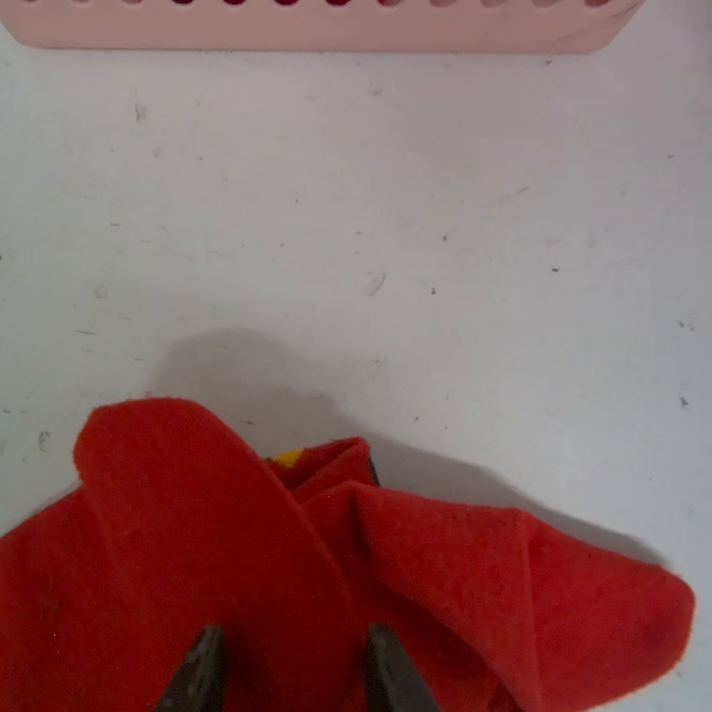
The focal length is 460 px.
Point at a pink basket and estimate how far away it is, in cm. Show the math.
Location: (202, 17)
Edges: (0, 19), (628, 19)
Apparent size = 628 - 0 = 628 px
Actual size: about 18.7 cm
Depth = focal length * actual size / apparent size = 460 * 18.7 / 628 = 13.7 cm
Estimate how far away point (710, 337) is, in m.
0.138
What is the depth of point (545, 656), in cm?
11.9
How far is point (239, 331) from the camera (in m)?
0.140
